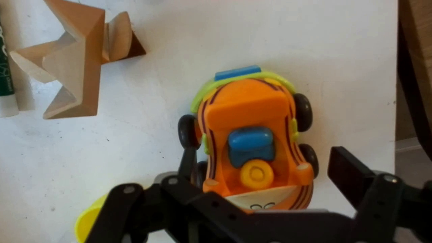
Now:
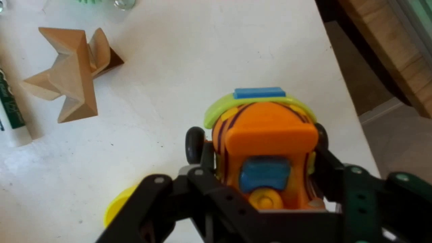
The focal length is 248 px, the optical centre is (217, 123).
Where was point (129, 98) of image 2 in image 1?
[140, 95]
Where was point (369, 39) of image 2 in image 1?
[421, 87]
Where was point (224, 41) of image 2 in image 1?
[271, 62]
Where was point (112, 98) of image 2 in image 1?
[121, 90]
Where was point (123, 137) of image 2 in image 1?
[122, 136]
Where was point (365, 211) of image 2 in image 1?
on the gripper
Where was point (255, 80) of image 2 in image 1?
hidden
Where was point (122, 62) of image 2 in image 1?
[144, 52]
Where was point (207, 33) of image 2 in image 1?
[253, 47]
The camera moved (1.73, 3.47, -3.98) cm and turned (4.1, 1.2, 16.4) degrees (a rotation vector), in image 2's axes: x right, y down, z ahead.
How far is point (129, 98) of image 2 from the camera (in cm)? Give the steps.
Match in image 1: (140, 95)
Lens distortion: small
Without the rotation = (140, 95) rotated by (-4.1, -1.2, -16.4) degrees = (132, 136)
Parallax in y = 136 − 98 = 38 px
Pixels from centre = 136 − 123 = 13 px
Depth = (focal length × move down − pixels from centre × move ahead) ÷ parallax = (248 × 3.47 − 13 × (-3.98)) ÷ 38 = (860.56 − (-51.74)) ÷ 38 = 912.3 ÷ 38 = 24.0 cm
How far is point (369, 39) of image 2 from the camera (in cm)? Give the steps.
Match in image 1: (421, 87)
Lens distortion: small
Without the rotation = (421, 87) rotated by (-4.1, -1.2, -16.4) degrees = (394, 52)
Parallax in x = 394 − 369 = 25 px
Pixels from centre = 394 − 217 = 177 px
Depth = (focal length × move right − pixels from centre × move ahead) ÷ parallax = (248 × 1.73 − 177 × (-3.98)) ÷ 25 = (429.04 − (-704.46)) ÷ 25 = 1133.5 ÷ 25 = 45.3 cm
